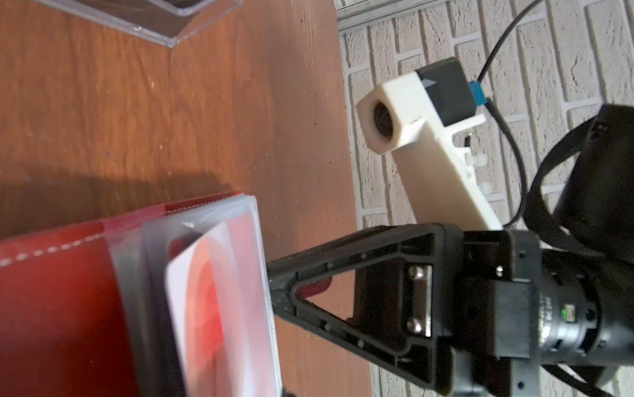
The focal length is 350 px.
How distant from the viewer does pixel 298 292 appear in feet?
0.539

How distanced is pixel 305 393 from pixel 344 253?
0.133 meters

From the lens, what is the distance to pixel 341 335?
0.530 feet

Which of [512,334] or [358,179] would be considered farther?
[358,179]

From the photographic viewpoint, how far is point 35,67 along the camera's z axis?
70 mm

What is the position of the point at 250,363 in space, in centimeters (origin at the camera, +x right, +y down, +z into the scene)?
(-2.2, 5.1, 11.3)

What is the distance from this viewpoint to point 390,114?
0.191 m

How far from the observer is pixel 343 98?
67.9 centimetres

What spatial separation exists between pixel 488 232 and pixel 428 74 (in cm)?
7.7

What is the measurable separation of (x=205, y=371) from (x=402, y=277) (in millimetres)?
108

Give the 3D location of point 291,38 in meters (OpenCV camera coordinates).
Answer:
(-0.026, -0.136, 0.326)

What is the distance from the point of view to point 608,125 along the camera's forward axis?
0.652ft

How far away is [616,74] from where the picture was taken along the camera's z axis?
0.653 m

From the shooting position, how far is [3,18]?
0.064 m

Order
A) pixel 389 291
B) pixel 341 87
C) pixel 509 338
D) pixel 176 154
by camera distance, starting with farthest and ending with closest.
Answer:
pixel 341 87 → pixel 389 291 → pixel 509 338 → pixel 176 154

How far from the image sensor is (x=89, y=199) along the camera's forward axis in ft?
0.265

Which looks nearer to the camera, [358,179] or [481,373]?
[481,373]

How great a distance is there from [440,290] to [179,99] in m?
0.131

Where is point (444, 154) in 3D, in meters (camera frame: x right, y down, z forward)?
(0.059, -0.019, 0.187)

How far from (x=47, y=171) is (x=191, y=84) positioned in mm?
79

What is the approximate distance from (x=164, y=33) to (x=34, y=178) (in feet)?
0.231

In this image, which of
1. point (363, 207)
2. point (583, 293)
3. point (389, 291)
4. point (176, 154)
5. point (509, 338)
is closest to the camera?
point (176, 154)
